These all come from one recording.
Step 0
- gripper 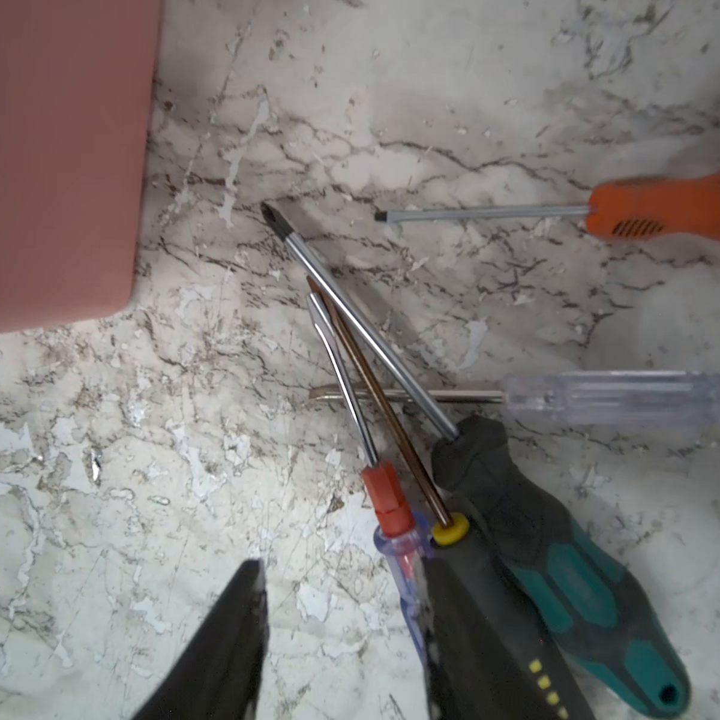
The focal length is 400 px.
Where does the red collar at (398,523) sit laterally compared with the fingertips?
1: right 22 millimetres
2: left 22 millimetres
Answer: 1
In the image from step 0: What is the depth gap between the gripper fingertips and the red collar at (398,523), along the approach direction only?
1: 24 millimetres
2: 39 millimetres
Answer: 2
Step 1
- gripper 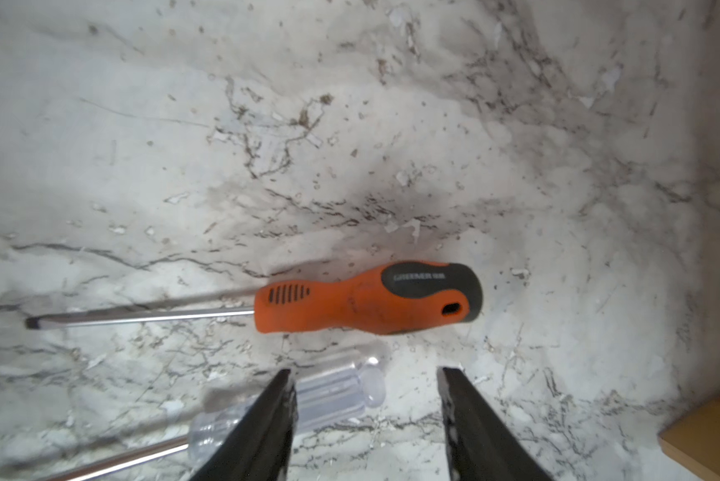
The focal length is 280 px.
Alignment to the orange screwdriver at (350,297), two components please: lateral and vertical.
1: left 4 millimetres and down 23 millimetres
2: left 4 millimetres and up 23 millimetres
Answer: 2
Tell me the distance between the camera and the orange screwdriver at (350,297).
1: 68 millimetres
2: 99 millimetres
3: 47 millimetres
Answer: 2
